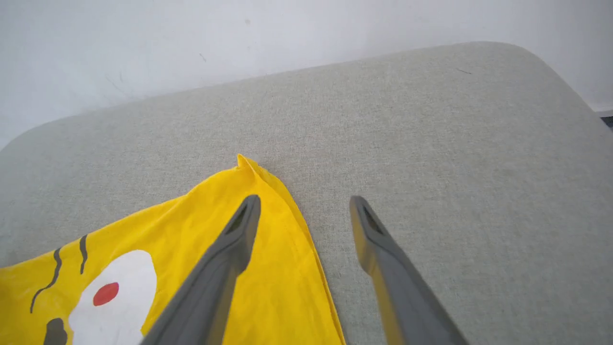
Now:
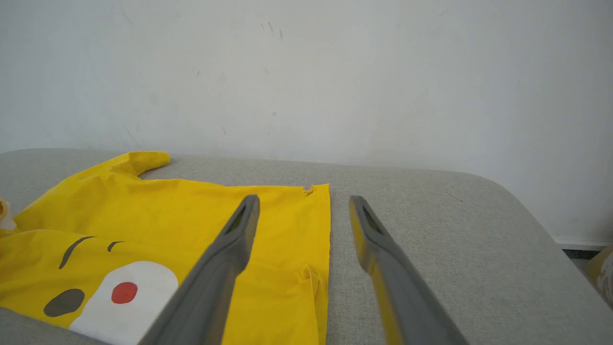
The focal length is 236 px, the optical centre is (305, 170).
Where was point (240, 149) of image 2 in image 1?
[226, 74]
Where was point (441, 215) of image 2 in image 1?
[444, 93]
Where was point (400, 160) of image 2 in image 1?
[403, 44]
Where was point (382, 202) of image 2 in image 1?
[375, 93]
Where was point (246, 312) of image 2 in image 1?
hidden
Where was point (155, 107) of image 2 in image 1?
[125, 49]
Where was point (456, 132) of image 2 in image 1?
out of view
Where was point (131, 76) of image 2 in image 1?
[87, 20]
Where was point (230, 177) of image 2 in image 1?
[212, 103]
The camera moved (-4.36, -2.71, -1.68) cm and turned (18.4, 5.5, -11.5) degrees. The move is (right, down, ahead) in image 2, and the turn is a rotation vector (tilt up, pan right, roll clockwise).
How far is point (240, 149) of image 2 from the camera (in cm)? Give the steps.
Same point in image 1: (226, 74)
Lens distortion: small
With the camera's turn undone = (226, 74) rotated by (-18.4, -5.5, 11.5) degrees = (220, 138)
Shift in x = 220 - 240 = -20 px
Pixels from centre = 220 - 305 = -85 px
Depth = (focal length · move right - pixels from centre · move ahead) / shift = (236 · (-4.36) - (-85) · (-1.68)) / (-20) = (-1028.96 - 142.8) / (-20) = -1171.76 / (-20) = 58.6 cm
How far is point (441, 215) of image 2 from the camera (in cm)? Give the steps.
Same point in image 1: (444, 93)
Lens distortion: small
With the camera's turn undone = (444, 93) rotated by (-18.4, -5.5, 11.5) degrees = (415, 197)
Shift in x = 415 - 441 = -26 px
Pixels from centre = 415 - 305 = 110 px
Depth = (focal length · move right - pixels from centre · move ahead) / shift = (236 · (-4.36) - 110 · (-1.68)) / (-26) = (-1028.96 - (-184.8)) / (-26) = -844.16 / (-26) = 32.5 cm
